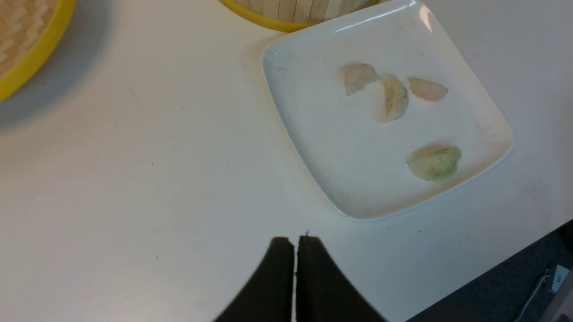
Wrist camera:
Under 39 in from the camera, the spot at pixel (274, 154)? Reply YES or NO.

YES

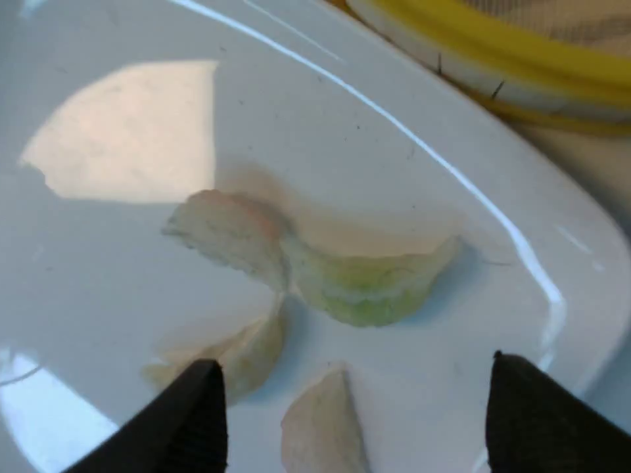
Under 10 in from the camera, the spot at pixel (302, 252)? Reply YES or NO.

YES

